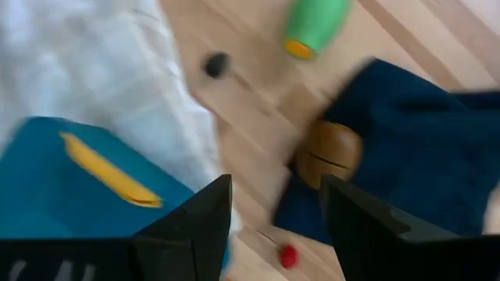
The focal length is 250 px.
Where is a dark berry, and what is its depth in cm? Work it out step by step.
Position in the image: (215, 64)
Opposite edges: (209, 76), (222, 52)
Size in the image = sqrt((222 - 209)**2 + (76 - 52)**2) = 27 px
True size ~ 2.7 cm
Depth = focal length * true size / size in the image = 250 * 2.7 / 27 = 25.0 cm
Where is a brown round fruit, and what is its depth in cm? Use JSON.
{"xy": [330, 153], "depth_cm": 22.7}
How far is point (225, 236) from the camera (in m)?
0.092
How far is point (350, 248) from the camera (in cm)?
7.9
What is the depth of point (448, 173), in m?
0.262
